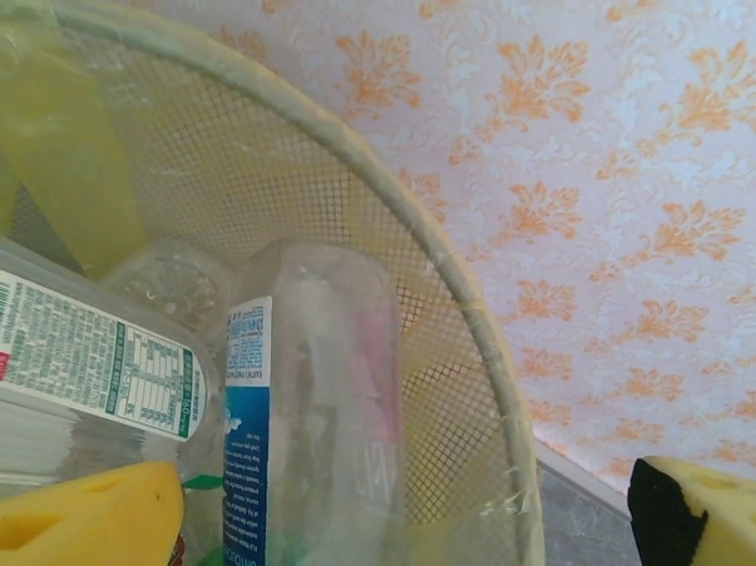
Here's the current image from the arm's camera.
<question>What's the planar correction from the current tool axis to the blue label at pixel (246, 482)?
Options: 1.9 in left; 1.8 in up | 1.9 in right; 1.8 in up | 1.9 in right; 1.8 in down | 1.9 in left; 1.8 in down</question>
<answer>1.9 in left; 1.8 in down</answer>
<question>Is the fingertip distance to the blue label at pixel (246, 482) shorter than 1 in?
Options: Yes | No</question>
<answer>No</answer>
